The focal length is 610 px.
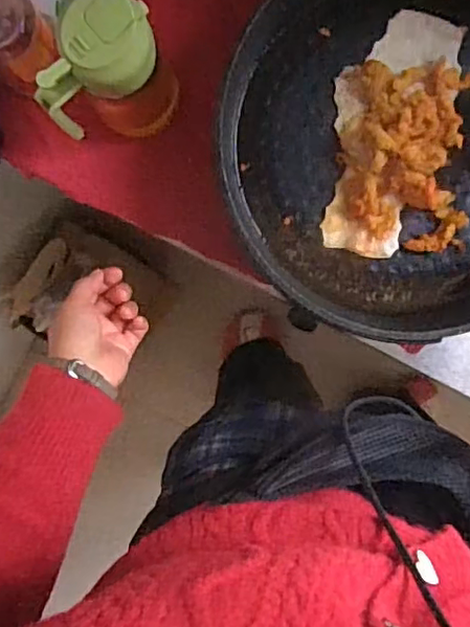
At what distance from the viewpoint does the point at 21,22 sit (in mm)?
448

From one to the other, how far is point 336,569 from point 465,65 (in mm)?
424

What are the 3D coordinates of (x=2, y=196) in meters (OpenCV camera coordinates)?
(-0.356, -0.180, 0.942)

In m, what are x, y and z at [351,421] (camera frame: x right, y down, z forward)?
(0.092, 0.085, 0.484)

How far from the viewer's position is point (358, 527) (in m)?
0.385

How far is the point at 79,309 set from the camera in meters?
0.532

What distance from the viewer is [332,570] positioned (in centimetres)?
30.8

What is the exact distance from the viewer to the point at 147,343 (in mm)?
1271

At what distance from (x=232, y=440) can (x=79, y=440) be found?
143 millimetres

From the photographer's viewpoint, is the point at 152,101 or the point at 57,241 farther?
the point at 57,241

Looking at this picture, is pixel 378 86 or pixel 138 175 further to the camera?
pixel 138 175

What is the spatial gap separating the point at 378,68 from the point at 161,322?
2.743ft

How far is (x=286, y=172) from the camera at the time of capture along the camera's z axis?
0.531 meters

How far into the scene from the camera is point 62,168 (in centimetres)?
57.2

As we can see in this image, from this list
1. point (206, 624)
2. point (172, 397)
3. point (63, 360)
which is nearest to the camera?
point (206, 624)

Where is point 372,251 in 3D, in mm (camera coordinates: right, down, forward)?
(118, -54, 528)

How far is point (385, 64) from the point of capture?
51.0 centimetres

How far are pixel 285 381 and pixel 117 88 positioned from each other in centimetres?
90.6

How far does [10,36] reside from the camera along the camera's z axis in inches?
17.21

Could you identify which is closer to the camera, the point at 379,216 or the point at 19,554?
the point at 19,554

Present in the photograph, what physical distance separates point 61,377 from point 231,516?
6.99 inches

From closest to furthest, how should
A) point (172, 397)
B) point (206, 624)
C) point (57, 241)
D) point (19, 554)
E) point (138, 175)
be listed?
point (206, 624) → point (19, 554) → point (138, 175) → point (57, 241) → point (172, 397)

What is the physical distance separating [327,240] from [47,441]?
27.8 cm
